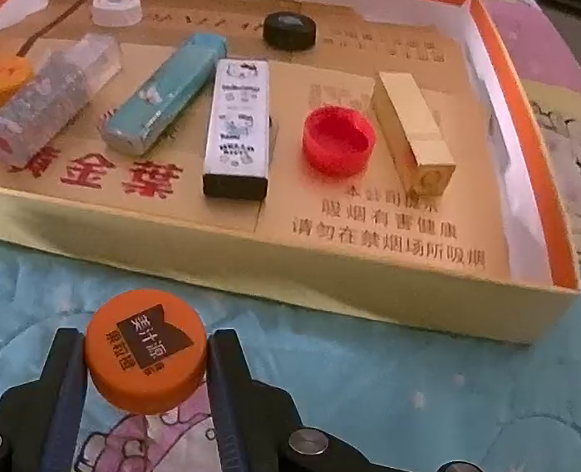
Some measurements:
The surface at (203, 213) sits 19.0 cm from the camera.
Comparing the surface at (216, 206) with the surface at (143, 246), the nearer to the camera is the surface at (143, 246).
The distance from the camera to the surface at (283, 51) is 26.5 cm.
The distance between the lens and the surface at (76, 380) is 10.0 cm.
